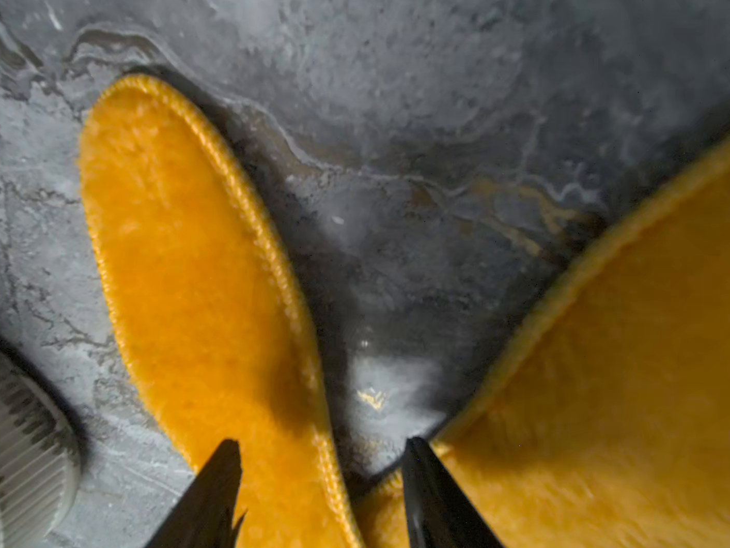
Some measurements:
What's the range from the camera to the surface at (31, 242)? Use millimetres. 117
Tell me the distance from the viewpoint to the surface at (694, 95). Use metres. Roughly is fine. 0.08
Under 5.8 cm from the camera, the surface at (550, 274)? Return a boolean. false
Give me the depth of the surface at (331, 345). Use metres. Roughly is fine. 0.11
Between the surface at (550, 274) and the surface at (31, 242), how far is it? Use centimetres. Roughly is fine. 17
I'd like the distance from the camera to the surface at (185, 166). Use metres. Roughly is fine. 0.09
